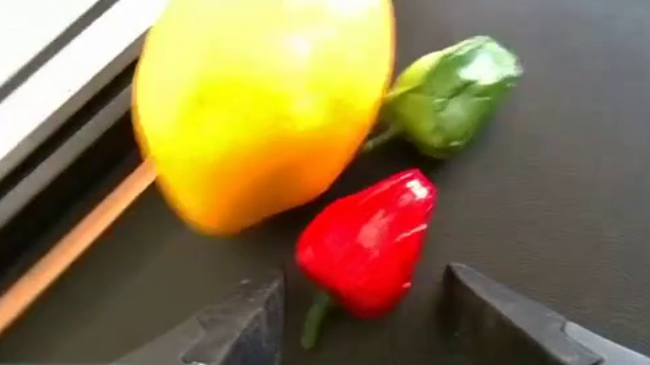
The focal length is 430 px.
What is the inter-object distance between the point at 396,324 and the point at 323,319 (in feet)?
0.061

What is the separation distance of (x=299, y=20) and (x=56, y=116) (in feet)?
0.285

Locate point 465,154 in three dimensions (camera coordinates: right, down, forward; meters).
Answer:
(0.040, -0.008, 0.121)

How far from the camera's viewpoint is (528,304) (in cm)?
7.9

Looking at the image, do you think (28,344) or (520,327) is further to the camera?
(28,344)

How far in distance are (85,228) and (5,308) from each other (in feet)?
0.100

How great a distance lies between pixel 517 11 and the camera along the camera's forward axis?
0.455ft

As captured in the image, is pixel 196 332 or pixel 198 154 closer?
pixel 196 332

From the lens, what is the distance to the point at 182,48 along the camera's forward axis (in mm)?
89

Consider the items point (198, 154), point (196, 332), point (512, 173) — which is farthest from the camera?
point (512, 173)

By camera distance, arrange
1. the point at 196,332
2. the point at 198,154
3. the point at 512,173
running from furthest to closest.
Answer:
the point at 512,173 → the point at 198,154 → the point at 196,332

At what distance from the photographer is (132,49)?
0.134m

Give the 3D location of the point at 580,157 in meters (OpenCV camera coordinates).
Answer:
(0.069, -0.007, 0.116)

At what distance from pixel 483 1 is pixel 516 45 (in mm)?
20

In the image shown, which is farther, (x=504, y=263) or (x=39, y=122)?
(x=39, y=122)

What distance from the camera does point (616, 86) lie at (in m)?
0.123

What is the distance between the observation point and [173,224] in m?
0.127

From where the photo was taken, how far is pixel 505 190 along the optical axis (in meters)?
0.115

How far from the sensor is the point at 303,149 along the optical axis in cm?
8.9

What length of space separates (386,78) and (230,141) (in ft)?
0.129

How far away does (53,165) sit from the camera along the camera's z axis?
0.123 metres

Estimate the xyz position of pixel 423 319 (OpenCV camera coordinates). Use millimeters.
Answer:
(25, 34, 105)

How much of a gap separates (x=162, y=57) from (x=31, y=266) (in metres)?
0.079
